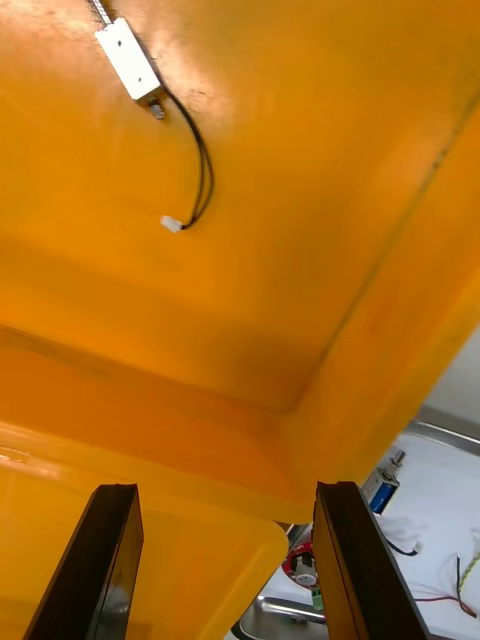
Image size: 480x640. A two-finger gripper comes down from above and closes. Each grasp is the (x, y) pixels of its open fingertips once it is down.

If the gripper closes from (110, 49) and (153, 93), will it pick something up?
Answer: No

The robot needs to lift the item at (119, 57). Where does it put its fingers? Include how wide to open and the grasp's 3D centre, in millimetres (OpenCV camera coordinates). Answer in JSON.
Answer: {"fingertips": [[103, 90], [170, 43]], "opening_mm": 36, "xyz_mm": [-42, -109, 174]}

